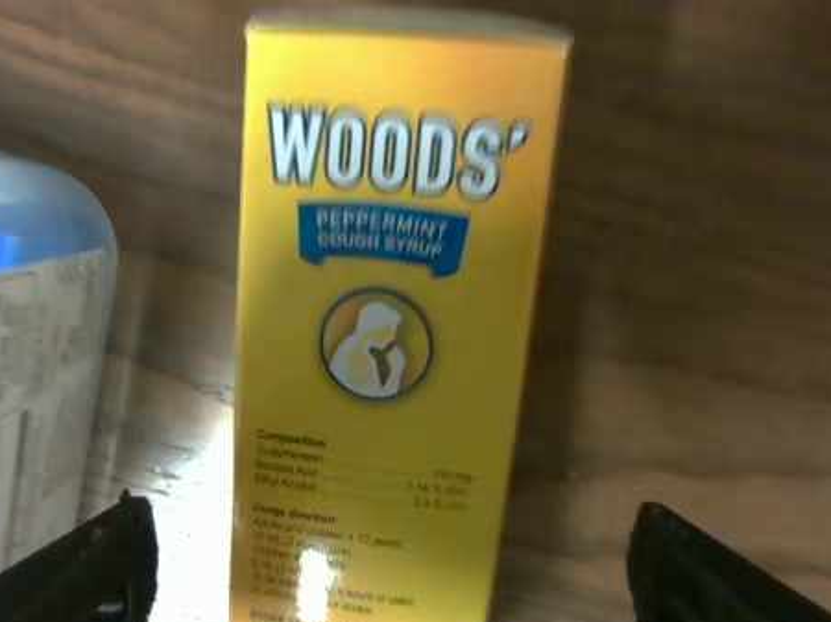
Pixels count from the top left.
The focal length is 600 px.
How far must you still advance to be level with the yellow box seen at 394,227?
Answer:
0.7cm
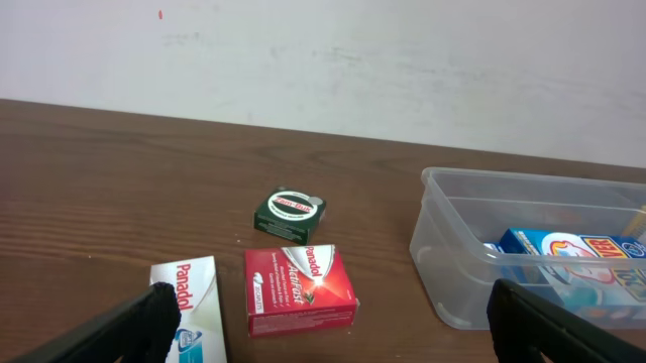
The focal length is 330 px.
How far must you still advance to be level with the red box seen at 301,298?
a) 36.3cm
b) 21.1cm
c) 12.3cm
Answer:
c
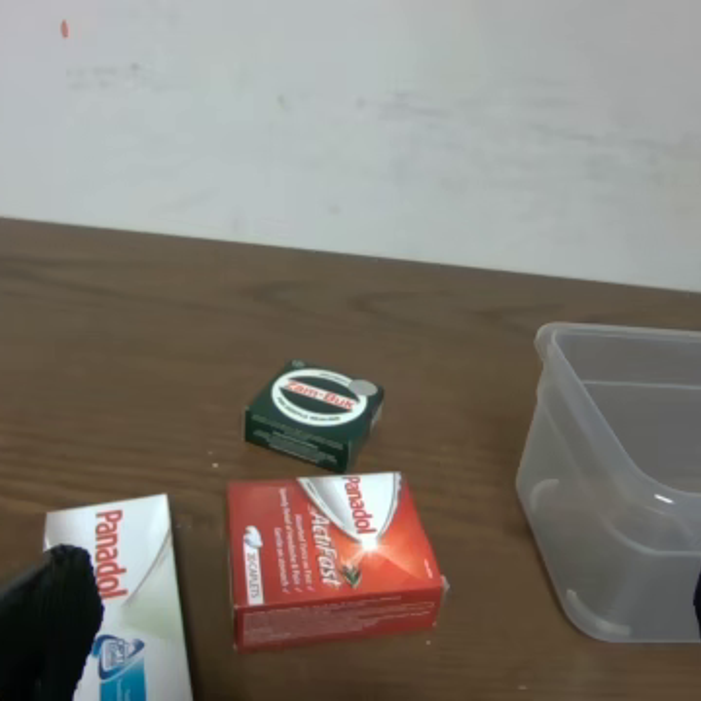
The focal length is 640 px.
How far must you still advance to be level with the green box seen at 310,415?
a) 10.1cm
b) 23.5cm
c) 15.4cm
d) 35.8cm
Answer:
b
